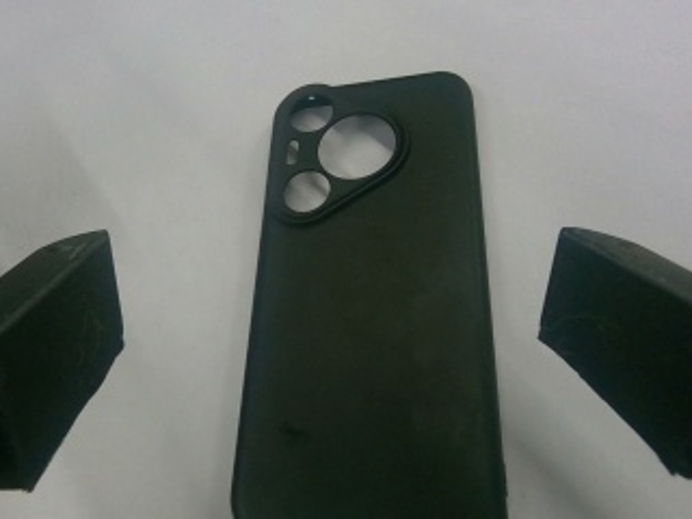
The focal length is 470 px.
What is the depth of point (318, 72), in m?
0.210
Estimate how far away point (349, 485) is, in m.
0.132
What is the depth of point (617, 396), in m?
0.079
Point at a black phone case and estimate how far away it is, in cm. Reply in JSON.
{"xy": [370, 444], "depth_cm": 13.5}
